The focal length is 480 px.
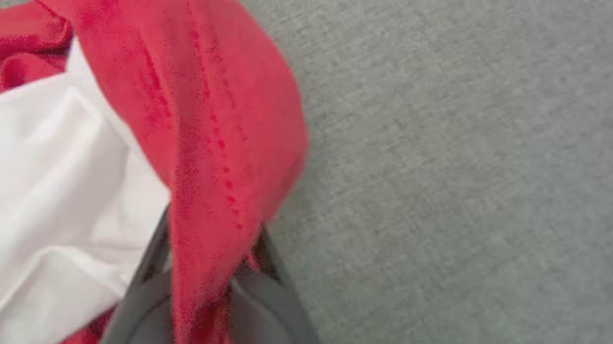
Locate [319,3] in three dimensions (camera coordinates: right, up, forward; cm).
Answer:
(0.4, 5.9, 17.2)

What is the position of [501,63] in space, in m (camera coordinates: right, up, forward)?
(0.059, 0.034, 0.164)

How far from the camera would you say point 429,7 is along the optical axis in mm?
172

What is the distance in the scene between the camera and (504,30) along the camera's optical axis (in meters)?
0.169

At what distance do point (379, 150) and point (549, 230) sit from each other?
0.160ft

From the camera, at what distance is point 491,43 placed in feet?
0.547

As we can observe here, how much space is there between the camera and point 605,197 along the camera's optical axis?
14.5 cm

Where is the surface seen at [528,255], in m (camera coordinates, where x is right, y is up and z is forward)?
(0.057, -0.022, 0.139)

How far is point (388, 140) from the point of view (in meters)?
0.152

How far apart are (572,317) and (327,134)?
79 millimetres

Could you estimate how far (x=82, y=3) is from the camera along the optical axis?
106 mm

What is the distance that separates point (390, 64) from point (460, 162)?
0.127 ft

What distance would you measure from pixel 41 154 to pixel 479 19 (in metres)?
0.142

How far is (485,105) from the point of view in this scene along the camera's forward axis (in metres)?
0.157

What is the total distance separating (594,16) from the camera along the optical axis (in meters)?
0.170

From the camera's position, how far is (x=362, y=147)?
0.495 feet
